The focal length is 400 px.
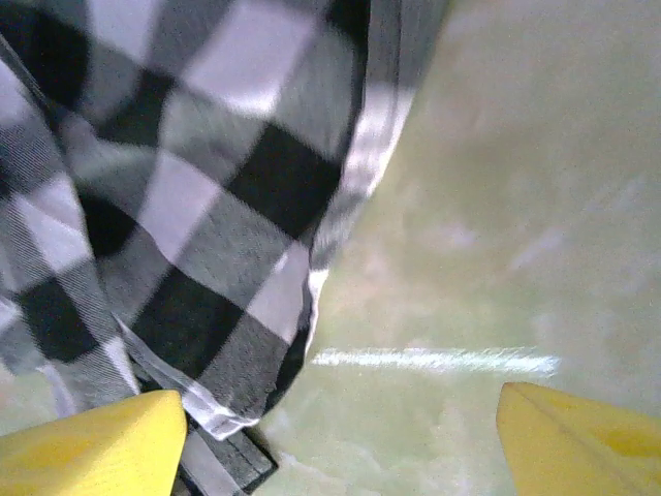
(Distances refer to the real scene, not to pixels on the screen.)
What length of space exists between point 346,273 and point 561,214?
0.288 feet

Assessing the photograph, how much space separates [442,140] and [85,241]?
0.550 feet

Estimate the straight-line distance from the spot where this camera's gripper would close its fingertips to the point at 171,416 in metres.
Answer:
0.038

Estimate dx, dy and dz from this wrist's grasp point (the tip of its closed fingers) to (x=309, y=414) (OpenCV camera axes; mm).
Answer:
(-14, 46, 107)

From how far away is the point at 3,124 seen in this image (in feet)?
0.618

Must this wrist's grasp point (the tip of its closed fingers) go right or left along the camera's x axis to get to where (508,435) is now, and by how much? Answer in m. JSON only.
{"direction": "right", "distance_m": 0.038}

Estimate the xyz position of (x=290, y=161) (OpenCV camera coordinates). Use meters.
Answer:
(-0.018, -0.036, 0.168)

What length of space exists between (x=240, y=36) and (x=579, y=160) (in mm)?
135

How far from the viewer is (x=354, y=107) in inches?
6.18

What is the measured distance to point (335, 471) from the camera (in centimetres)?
20.2

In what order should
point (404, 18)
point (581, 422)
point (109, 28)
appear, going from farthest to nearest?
point (109, 28) → point (404, 18) → point (581, 422)

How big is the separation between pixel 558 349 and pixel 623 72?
102 millimetres

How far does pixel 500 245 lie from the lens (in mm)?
157

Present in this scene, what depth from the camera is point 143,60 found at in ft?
0.568

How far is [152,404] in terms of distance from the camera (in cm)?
8.2

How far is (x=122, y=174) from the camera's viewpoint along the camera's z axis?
192mm

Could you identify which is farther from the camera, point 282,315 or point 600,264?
point 282,315

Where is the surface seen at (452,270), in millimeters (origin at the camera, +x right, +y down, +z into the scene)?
(49, 9, 164)

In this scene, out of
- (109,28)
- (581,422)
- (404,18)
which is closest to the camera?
(581,422)

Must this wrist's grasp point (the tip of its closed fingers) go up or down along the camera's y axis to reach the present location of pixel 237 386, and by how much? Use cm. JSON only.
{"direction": "down", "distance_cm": 2.6}

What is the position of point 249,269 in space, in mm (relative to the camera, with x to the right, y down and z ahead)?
(-37, 9, 180)

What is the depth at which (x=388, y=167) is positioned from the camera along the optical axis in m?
0.164

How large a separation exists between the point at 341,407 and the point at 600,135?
0.156 metres

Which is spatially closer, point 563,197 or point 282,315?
point 563,197

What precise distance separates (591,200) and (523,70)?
0.173 ft

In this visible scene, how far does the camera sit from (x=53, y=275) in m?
0.193

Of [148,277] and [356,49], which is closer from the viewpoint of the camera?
[356,49]
